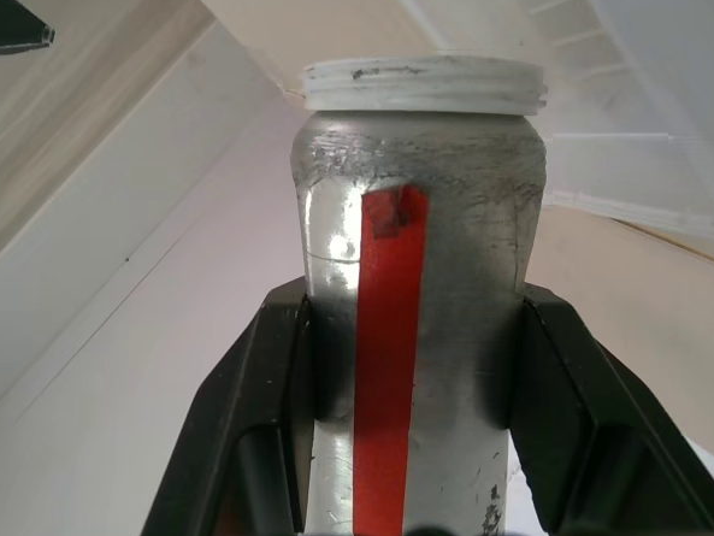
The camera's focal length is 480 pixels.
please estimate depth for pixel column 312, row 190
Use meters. It's roughly 0.072 meters from the lens.
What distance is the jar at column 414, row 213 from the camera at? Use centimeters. Close to 6.6 centimeters.
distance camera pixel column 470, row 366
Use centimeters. It's about 7.6 centimeters away.
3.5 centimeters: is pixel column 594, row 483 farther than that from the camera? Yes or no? Yes.
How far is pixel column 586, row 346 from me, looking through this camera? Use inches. Close to 2.7 inches.
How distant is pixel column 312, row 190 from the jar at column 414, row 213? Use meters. The distance is about 0.017 meters.
